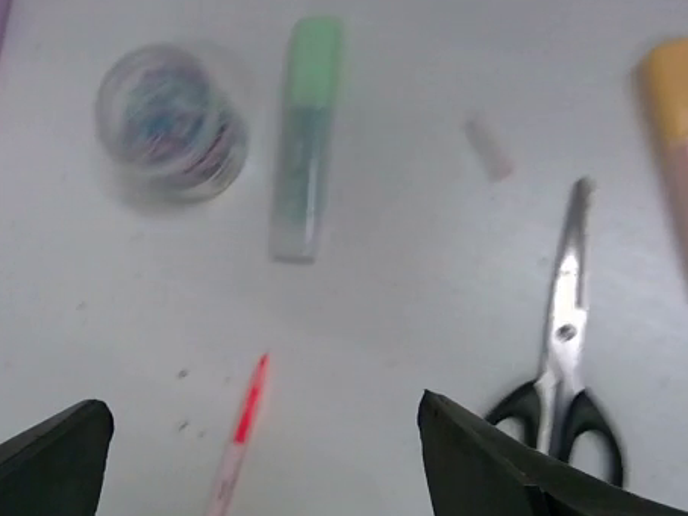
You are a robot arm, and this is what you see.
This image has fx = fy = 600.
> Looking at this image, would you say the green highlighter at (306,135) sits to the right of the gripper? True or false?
true
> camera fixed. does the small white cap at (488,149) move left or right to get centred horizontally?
left
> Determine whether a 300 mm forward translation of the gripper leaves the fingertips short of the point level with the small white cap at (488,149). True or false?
false
